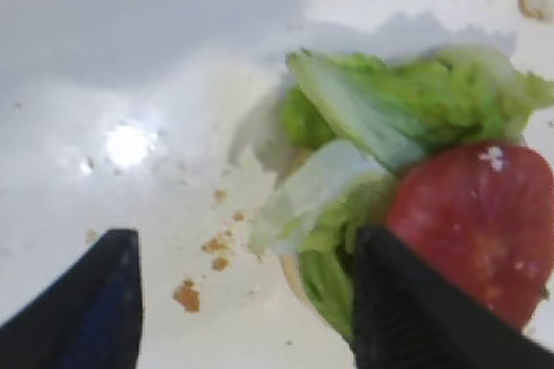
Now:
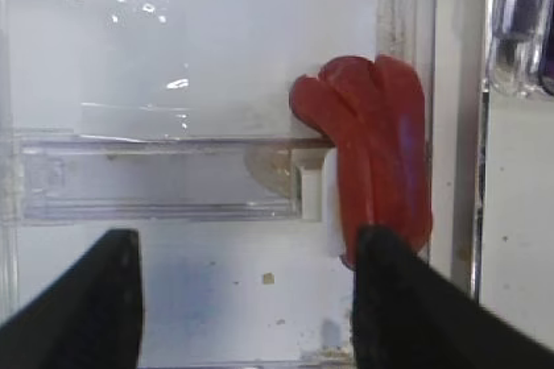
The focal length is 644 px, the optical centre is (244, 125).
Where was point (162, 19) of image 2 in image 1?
out of view
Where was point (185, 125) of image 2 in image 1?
out of view
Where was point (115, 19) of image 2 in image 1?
out of view
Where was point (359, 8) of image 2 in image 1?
out of view
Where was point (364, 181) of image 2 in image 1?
out of view
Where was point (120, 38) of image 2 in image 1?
out of view
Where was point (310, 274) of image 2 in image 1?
out of view
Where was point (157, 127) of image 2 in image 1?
out of view
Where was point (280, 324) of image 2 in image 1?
out of view
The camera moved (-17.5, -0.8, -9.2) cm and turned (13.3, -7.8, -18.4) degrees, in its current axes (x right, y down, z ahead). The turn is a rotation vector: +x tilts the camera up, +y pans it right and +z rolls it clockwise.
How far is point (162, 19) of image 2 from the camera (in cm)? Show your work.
Match in image 1: out of view, so can't triangulate
Depth ≈ 26.9 cm
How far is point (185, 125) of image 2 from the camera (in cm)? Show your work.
Match in image 1: out of view, so can't triangulate
Depth ≈ 27.4 cm
